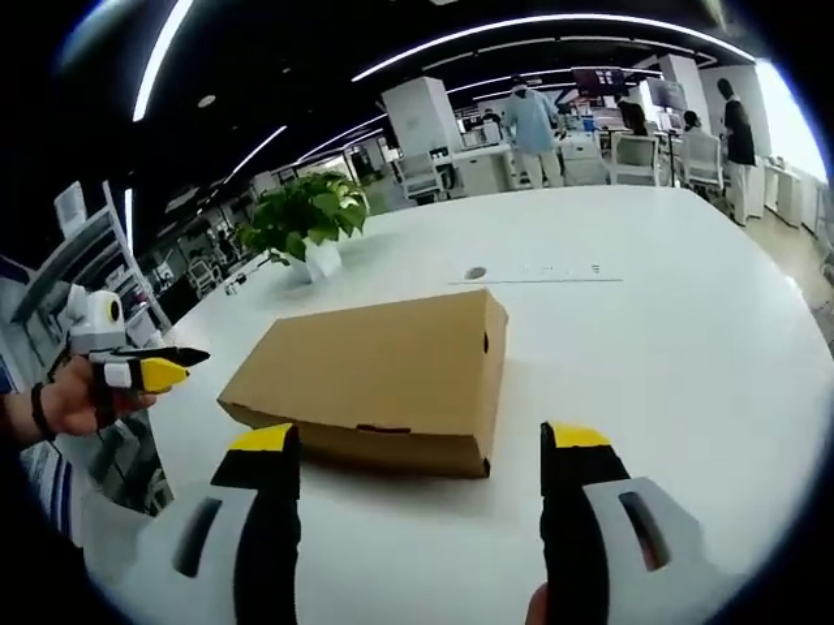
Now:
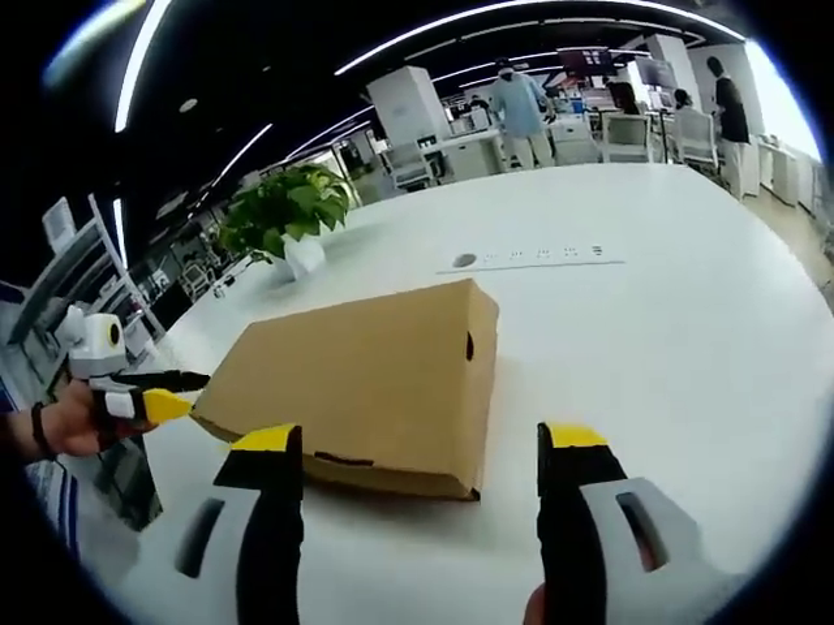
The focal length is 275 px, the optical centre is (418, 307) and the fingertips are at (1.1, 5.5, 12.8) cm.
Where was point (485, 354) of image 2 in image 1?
[499, 353]
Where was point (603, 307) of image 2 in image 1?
[602, 320]
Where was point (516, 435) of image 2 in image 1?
[520, 435]
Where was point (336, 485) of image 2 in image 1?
[359, 463]
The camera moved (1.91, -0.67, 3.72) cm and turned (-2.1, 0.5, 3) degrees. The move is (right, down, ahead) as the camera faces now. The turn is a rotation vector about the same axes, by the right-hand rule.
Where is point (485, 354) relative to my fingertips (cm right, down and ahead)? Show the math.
Same point in image 1: (499, 353)
Lens distortion: small
Without the rotation = (499, 353) rotated by (2.1, -0.5, -3) degrees = (498, 338)
Parallax in y = 338 − 354 = -16 px
Pixels from centre = 338 − 307 = 31 px
Depth = (focal length × move down − pixels from centre × move ahead) ÷ parallax = (275 × (-0.67) − 31 × 3.72) ÷ (-16) = (-184.25 − 115.32) ÷ (-16) = -299.57 ÷ (-16) = 18.7 cm
Right of the camera ≈ 4.7 cm
Down from the camera ≈ 3.3 cm
Offset = (right, down, depth) − fingertips = (4.7, 3.3, 18.7) − (1.1, 5.5, 12.8) = (3.6, -2.2, 5.9) cm
Would the fingertips close on that exact spot? no
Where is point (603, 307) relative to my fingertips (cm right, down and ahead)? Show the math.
Same point in image 1: (602, 320)
Lens distortion: too large to triangulate
Estimated depth ≈ 25.3 cm
Right of the camera ≈ 20.4 cm
Down from the camera ≈ 0.0 cm
Offset = (right, down, depth) − fingertips = (20.4, 0.0, 25.3) − (1.1, 5.5, 12.8) = (19.3, -5.5, 12.5) cm
Would the fingertips close on that exact spot? no
